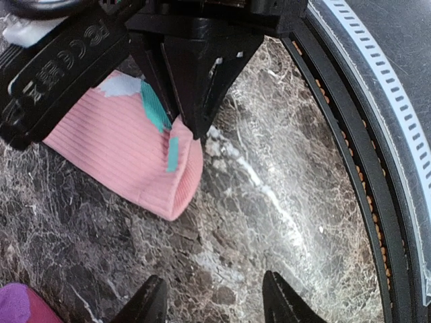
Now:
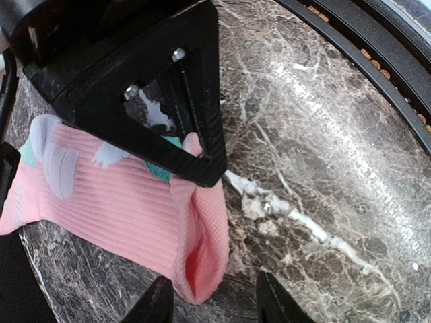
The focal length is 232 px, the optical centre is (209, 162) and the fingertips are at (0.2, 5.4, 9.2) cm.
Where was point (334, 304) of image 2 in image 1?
[256, 240]
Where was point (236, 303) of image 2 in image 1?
[179, 222]
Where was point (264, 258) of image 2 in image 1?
[212, 186]
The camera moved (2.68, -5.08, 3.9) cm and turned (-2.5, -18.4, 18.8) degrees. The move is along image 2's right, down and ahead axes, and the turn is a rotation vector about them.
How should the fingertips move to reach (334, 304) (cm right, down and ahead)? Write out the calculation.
Match in image 1: (256, 240)
Lens distortion: too large to triangulate
Estimated depth ~ 9.8 cm
Right of the camera ~ 6.9 cm
Down from the camera ~ 7.8 cm
From the fingertips = (right, down, depth) - fingertips = (6.9, 7.8, 9.8) - (0.2, 5.4, 9.2) = (6.7, 2.4, 0.6) cm
Between the fingers? no
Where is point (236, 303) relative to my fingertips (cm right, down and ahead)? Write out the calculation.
Match in image 1: (179, 222)
Lens distortion: too large to triangulate
Estimated depth ~ 11.6 cm
Right of the camera ~ 1.6 cm
Down from the camera ~ 8.2 cm
From the fingertips = (right, down, depth) - fingertips = (1.6, 8.2, 11.6) - (0.2, 5.4, 9.2) = (1.4, 2.8, 2.4) cm
Between the fingers? no
